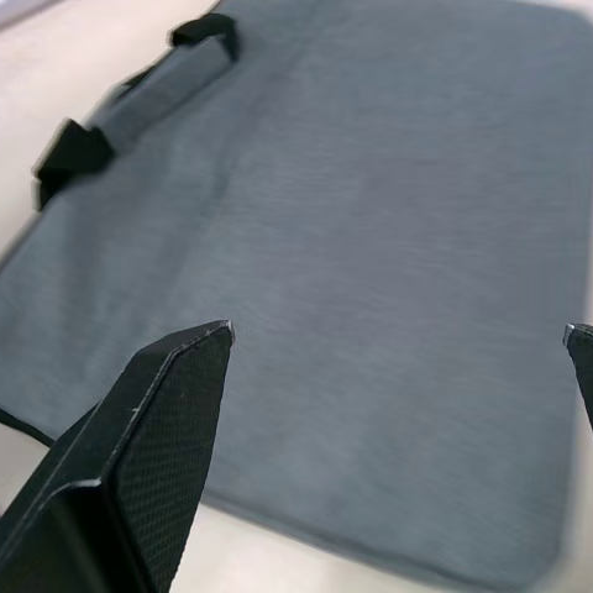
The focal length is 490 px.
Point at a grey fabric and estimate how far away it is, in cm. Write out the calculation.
Position in the image: (371, 197)
Opposite edges: (15, 251), (582, 303)
Span in pixels = √((582 - 15)² + (303 - 251)²) = 569 px
Real span ≈ 26.2 cm
Distance = focal length · real span / span in pixels = 490 · 26.2 / 569 = 22.6 cm
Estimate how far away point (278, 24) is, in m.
0.318
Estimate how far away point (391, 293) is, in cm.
21.1
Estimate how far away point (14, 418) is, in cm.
20.2
